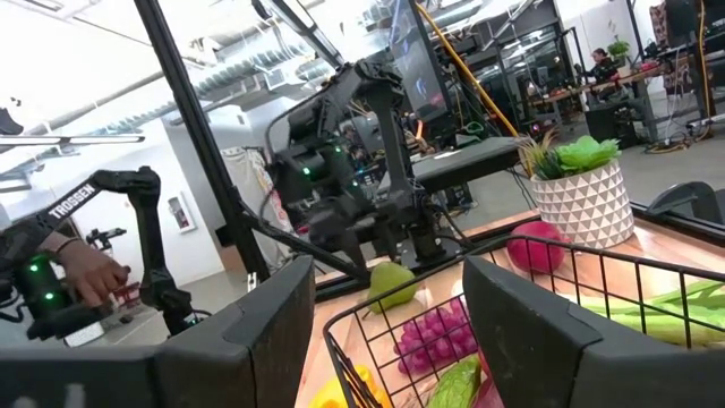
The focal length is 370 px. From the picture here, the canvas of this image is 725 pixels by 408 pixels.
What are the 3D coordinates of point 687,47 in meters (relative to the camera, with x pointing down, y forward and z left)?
(-1.545, 3.543, -3.195)

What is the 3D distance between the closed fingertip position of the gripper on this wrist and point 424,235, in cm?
65.1

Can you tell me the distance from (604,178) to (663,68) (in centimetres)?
444.4

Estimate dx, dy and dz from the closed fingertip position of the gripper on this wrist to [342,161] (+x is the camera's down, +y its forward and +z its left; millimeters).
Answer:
(-87, 462, 37)

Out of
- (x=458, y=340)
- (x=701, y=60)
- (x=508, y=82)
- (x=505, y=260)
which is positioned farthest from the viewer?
(x=508, y=82)

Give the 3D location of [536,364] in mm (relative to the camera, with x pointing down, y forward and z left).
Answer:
(31, 71, -34)

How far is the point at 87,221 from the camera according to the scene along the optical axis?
4.27 metres

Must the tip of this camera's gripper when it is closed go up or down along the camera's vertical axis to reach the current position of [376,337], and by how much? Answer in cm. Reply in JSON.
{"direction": "down", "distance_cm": 17.3}

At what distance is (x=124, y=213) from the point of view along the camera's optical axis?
14.069 feet

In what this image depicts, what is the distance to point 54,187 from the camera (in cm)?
423.7

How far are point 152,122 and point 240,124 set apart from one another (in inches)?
41.10

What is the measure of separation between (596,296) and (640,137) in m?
4.75

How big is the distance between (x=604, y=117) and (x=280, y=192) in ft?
15.82

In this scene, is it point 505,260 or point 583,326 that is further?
point 505,260

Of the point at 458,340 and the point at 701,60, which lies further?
the point at 701,60

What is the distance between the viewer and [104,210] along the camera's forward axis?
4.28 m

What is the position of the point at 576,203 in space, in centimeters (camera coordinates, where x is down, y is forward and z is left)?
(-0.3, 56.3, -33.5)

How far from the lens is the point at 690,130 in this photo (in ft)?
12.02

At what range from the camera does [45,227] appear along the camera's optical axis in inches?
26.78

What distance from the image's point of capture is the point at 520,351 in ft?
0.25

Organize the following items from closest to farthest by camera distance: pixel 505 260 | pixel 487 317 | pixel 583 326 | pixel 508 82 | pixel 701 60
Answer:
1. pixel 583 326
2. pixel 487 317
3. pixel 505 260
4. pixel 701 60
5. pixel 508 82

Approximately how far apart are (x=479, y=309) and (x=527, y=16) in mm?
5729

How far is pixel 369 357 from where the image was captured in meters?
0.52

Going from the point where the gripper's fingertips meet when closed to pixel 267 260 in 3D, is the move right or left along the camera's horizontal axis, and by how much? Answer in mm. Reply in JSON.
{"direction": "left", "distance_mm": 216}

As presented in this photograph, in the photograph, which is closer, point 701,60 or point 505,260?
point 505,260

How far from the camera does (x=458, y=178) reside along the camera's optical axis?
1129 millimetres

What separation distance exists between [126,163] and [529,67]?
17.263 feet
